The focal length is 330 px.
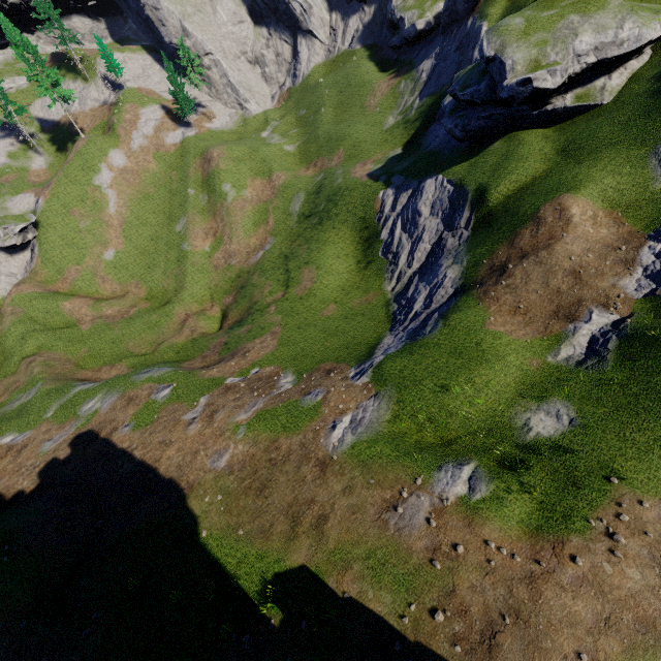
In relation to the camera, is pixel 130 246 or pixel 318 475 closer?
pixel 318 475

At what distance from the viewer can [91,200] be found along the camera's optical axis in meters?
52.1

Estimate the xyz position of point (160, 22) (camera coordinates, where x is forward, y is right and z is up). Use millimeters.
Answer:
(58406, -30024, 54482)

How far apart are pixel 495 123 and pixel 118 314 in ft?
160

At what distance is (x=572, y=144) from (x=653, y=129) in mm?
4474

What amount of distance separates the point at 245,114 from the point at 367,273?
48869 millimetres

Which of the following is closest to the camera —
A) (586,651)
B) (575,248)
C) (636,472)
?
(586,651)

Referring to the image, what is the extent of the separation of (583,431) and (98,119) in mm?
82544

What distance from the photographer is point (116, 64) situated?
5781cm

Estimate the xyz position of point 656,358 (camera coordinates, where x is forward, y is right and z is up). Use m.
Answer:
(14.94, 14.73, -1.28)

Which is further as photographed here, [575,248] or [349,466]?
[575,248]

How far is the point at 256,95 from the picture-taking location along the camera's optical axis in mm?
63938

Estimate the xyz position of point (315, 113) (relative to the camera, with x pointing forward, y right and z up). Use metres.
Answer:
(56.94, -2.58, 37.45)

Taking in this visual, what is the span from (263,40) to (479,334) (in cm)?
7416

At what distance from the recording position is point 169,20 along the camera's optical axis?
5781 cm

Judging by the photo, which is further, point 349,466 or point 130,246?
point 130,246

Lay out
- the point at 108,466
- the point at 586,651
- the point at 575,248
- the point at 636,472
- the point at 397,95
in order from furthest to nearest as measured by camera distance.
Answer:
the point at 397,95 → the point at 108,466 → the point at 575,248 → the point at 636,472 → the point at 586,651

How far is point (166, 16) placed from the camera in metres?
57.6

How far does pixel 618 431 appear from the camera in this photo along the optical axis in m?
14.1

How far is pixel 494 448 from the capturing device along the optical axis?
16.1m

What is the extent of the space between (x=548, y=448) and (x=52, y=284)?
60.2 m

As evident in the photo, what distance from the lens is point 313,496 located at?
17.0 meters

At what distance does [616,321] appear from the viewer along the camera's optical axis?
17.3 metres
